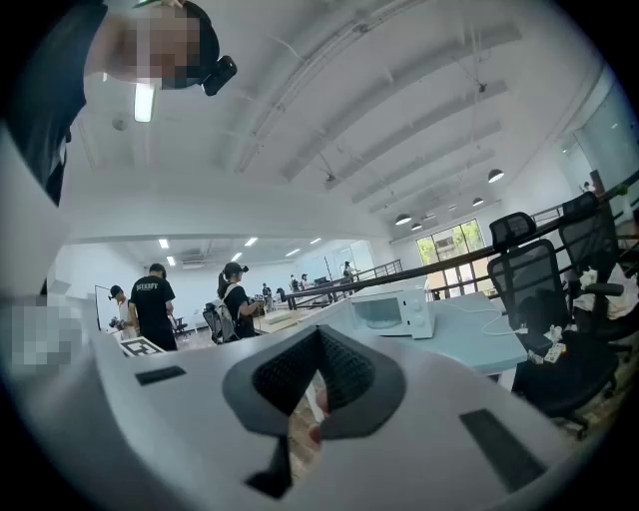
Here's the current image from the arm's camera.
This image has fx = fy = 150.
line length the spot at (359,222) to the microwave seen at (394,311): 4.88m
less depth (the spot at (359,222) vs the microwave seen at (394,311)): The microwave seen at (394,311)
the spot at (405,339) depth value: 0.63m
